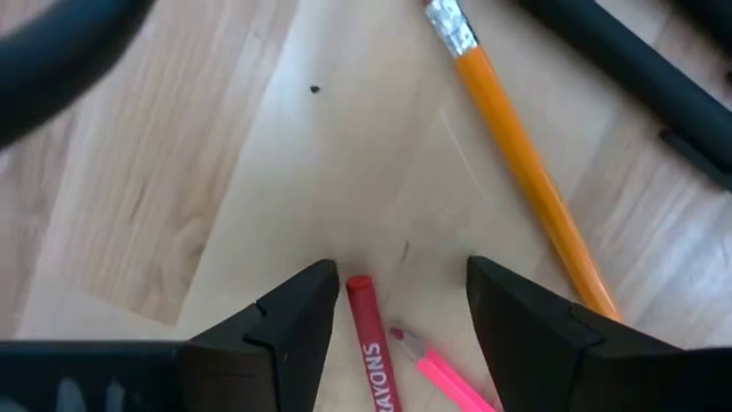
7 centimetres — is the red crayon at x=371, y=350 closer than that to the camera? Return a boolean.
False
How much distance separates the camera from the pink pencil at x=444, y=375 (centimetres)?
11.0
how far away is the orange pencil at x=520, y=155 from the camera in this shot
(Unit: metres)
0.095
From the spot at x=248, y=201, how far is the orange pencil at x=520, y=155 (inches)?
2.9
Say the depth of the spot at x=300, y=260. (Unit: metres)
0.105
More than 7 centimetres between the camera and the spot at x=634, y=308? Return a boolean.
True
